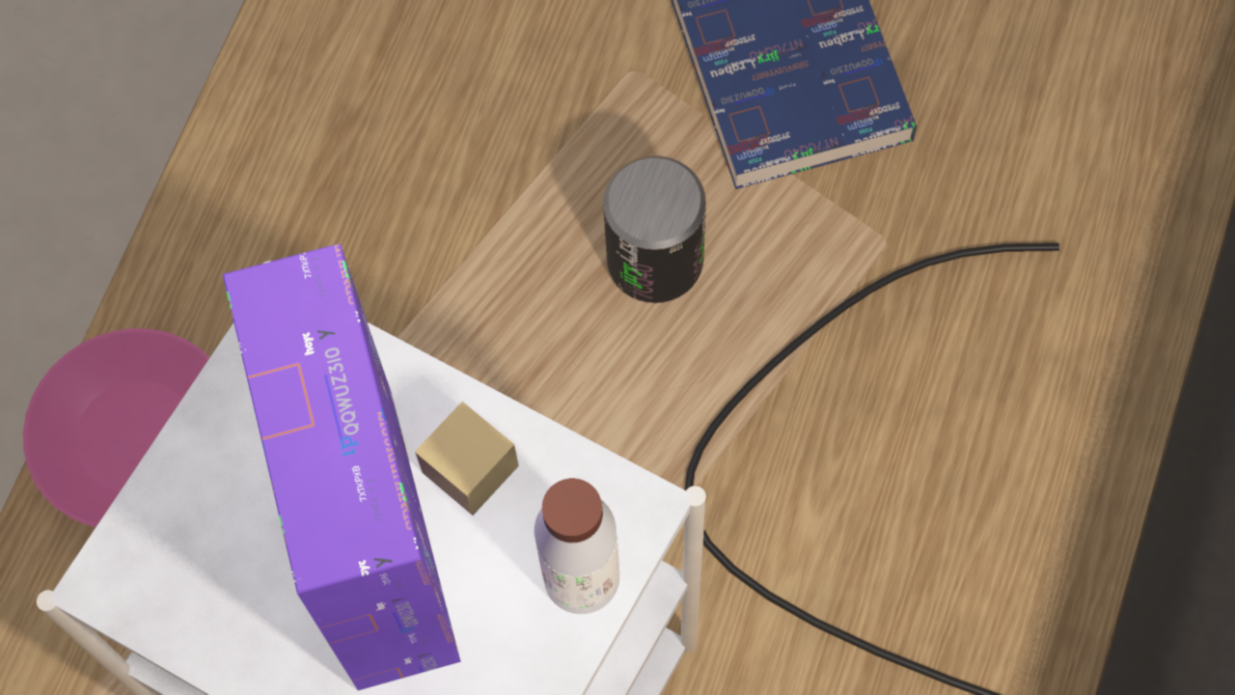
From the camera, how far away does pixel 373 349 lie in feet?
3.667

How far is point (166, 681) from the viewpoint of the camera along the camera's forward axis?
135.0 cm

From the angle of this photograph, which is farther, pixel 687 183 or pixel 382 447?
pixel 687 183

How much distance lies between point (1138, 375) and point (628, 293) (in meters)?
0.385

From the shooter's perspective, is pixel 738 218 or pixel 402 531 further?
pixel 738 218

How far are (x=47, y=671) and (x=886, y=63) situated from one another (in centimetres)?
77.7

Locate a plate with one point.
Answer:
(104, 415)

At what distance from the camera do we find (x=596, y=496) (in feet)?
3.505

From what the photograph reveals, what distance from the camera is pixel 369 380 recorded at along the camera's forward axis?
39.84 inches

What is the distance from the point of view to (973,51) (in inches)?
67.24

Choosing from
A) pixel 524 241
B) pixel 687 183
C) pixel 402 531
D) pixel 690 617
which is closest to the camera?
pixel 402 531

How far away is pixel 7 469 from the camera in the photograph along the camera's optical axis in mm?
2441

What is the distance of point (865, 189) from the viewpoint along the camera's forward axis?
1666 millimetres

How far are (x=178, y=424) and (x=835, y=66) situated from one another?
667 millimetres

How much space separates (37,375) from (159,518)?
1340 millimetres

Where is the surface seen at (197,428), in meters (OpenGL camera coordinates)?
(-0.239, -0.046, -1.227)

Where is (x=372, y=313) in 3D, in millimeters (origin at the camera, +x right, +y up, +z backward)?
(-186, 26, -1638)

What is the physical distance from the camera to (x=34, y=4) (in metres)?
2.659
